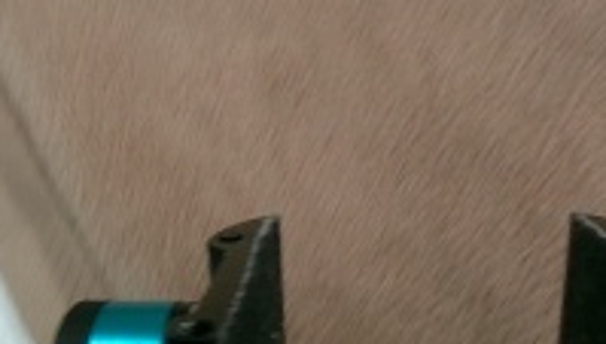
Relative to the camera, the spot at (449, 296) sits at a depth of 0.133 m.
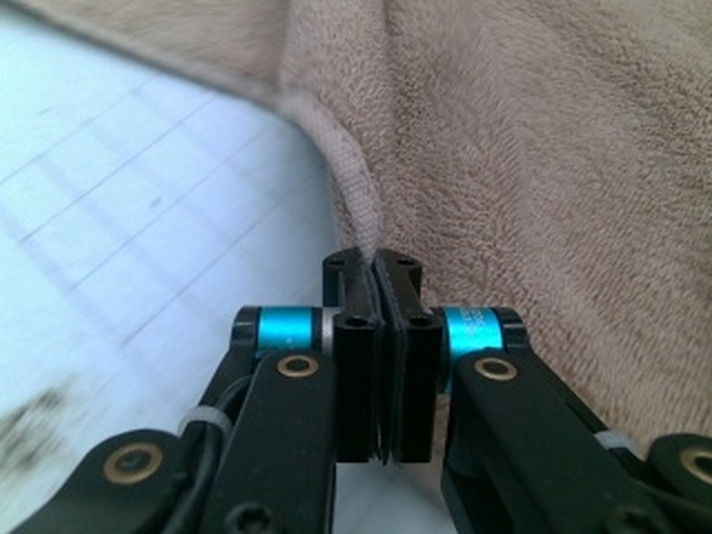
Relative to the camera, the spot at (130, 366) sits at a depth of 0.118 m.
